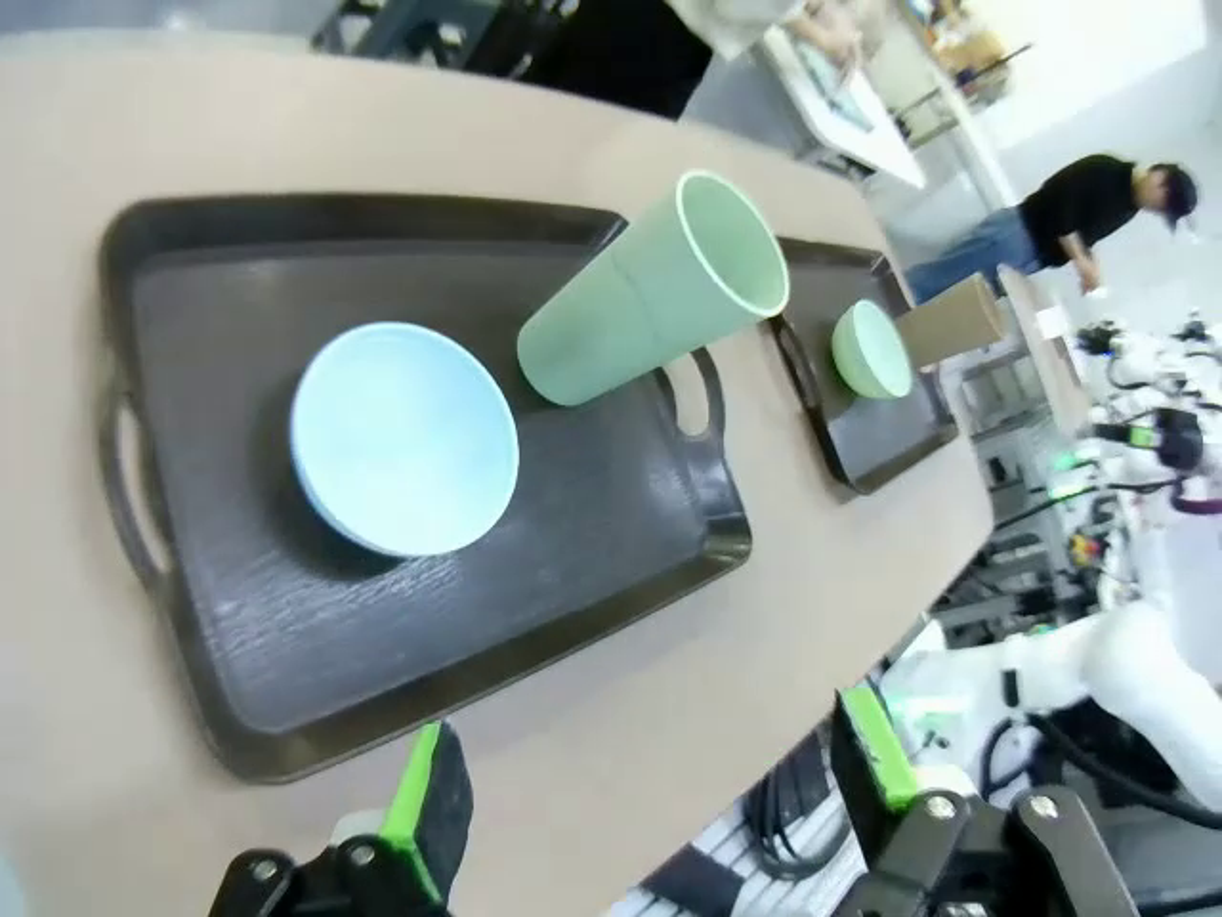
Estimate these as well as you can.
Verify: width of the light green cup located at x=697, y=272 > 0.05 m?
Yes.

